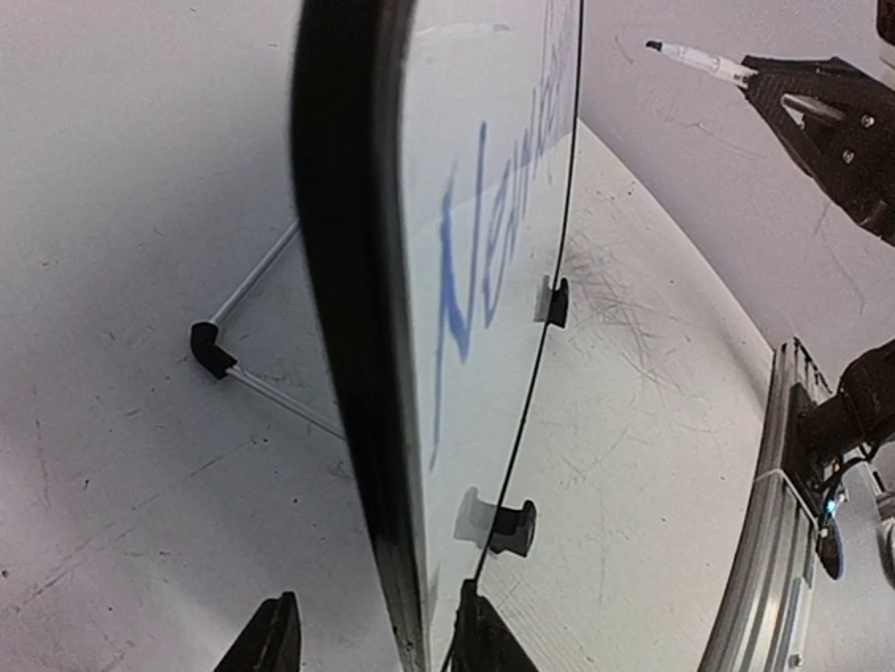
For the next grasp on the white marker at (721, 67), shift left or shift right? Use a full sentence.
Compared with the jaws, the white marker at (721, 67) is off to the right.
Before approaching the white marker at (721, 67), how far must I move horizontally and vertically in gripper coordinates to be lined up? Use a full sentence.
The alignment correction needed for the white marker at (721, 67) in the tool frame is 151 mm to the right and 118 mm up.
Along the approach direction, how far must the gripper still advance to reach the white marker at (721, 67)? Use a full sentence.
In the pointing direction, the distance still to close between the jaws and the white marker at (721, 67) is 161 mm.
